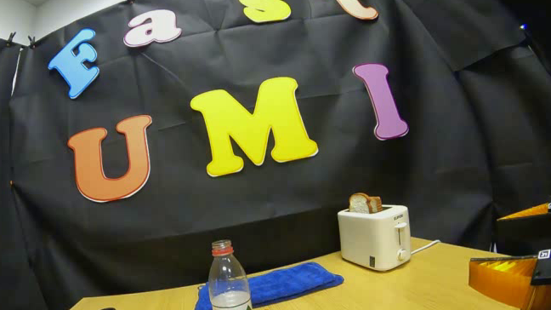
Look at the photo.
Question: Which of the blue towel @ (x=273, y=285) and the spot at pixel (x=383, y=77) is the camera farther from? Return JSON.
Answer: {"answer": "spot at pixel (x=383, y=77)"}

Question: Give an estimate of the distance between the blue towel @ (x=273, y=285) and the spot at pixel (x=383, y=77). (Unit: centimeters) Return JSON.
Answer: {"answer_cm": 81.8}

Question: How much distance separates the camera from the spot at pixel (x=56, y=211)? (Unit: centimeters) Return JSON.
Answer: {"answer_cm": 59.3}

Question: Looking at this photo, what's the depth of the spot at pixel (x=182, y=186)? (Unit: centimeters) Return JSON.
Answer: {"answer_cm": 70.7}

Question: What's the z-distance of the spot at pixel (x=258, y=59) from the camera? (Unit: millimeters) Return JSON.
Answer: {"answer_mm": 851}

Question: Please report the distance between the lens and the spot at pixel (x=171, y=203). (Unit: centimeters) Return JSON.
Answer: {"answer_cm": 68.6}

